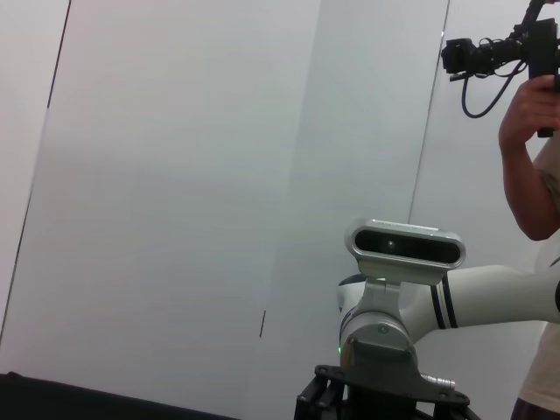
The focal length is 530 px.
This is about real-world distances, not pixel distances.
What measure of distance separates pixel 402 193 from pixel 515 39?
0.975ft

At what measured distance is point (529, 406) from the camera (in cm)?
79.7

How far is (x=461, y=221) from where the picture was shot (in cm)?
95.6

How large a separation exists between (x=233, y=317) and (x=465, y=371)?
0.42m

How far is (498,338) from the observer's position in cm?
95.4

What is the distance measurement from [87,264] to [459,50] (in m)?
0.68

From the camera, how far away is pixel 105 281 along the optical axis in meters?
0.86

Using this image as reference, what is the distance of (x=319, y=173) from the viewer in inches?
36.40

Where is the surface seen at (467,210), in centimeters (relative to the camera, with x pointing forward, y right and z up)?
(96.0, 34.6, 0.3)

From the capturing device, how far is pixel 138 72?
0.89m

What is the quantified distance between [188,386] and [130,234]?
261 millimetres

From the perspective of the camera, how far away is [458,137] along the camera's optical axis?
969mm

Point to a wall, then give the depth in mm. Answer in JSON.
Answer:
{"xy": [176, 175], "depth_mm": 889}

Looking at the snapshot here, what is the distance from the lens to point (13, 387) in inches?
30.69

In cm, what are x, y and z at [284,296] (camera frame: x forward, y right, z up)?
(89.9, 1.8, -14.2)
